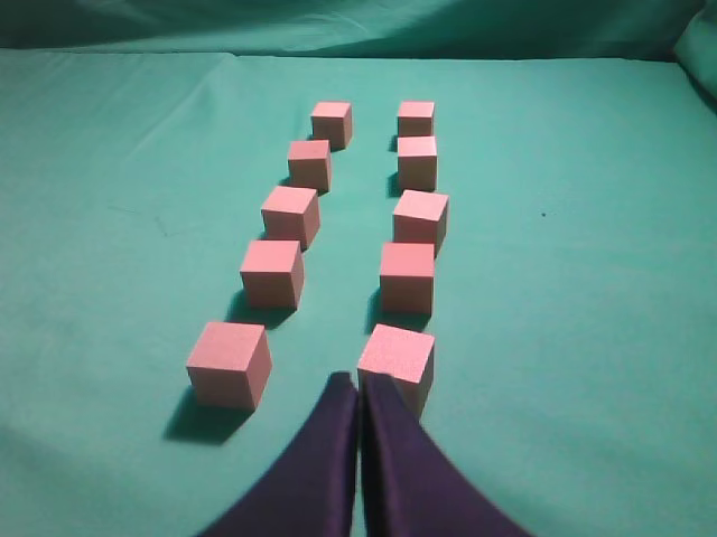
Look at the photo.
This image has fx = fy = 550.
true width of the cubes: 1.1 inches
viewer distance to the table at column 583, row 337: 11.6 inches
